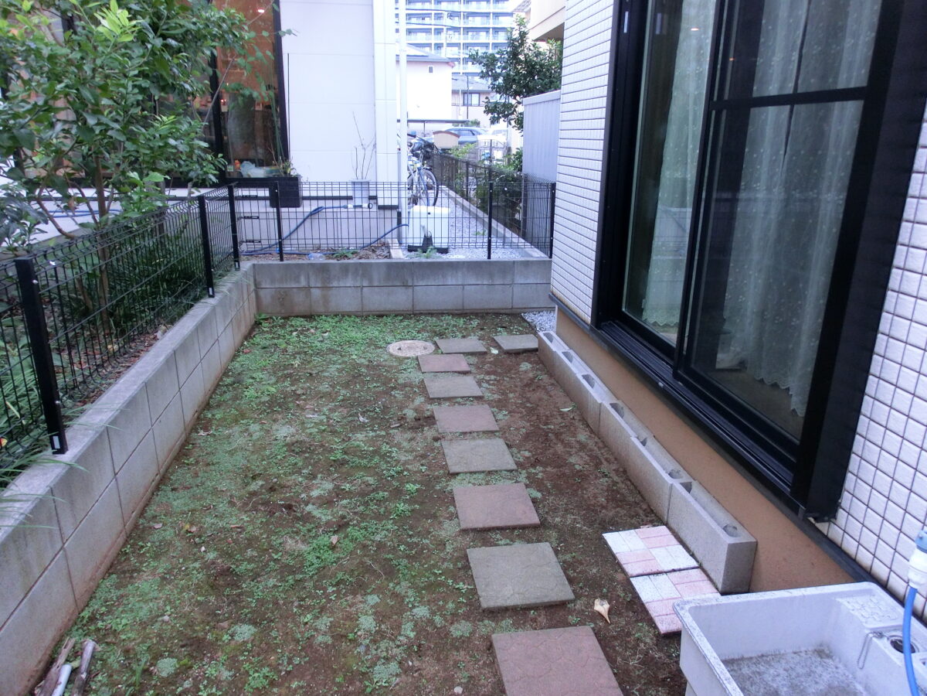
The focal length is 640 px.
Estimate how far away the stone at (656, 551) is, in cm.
233.5
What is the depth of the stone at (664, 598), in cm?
208.5
